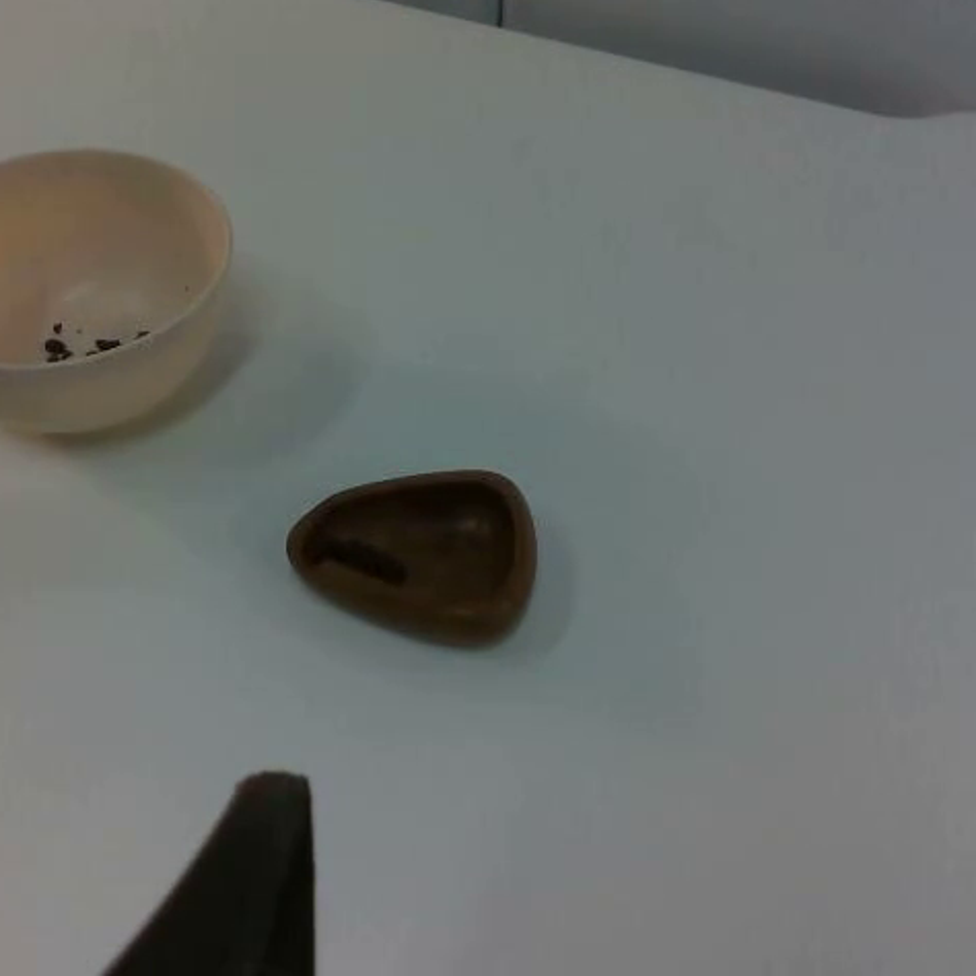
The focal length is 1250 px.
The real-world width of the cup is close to 6.4 cm.
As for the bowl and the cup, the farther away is the bowl.
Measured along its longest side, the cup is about 9.4 cm.
